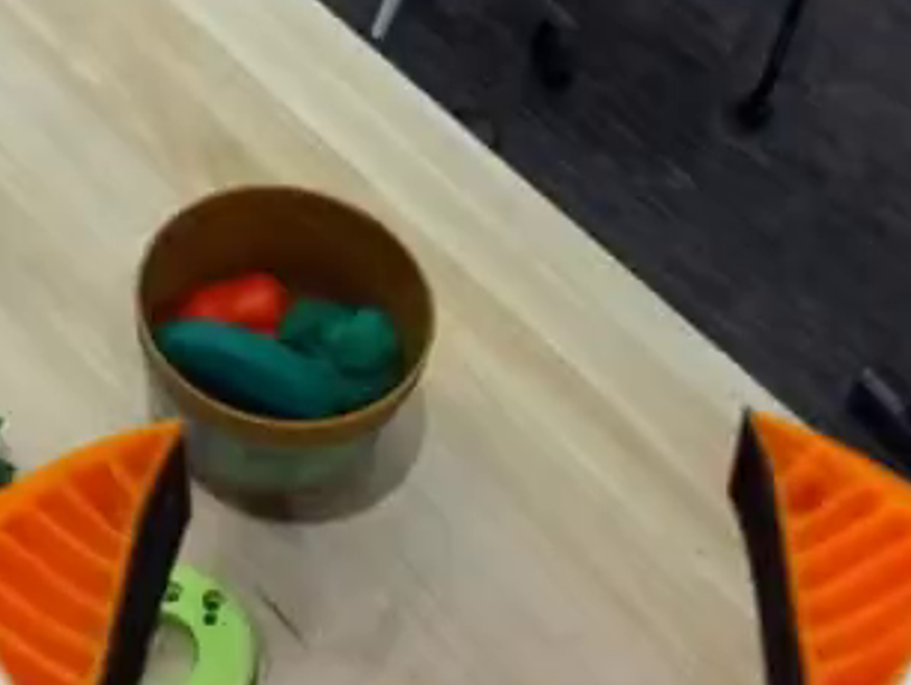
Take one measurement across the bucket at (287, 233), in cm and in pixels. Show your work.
Actual size ≈ 15.1 cm
Opposite edges: (285, 189), (285, 492)
Apparent size = 492 - 189 = 303 px
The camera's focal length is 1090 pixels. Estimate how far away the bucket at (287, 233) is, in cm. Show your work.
Depth = focal length * actual size / apparent size = 1090 * 15.1 / 303 = 54.3 cm
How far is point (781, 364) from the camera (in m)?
1.85
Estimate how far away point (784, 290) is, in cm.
194.6
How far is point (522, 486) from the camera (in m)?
0.59
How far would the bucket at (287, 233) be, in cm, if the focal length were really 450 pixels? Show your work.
Depth = focal length * actual size / apparent size = 450 * 15.1 / 303 = 22.4 cm
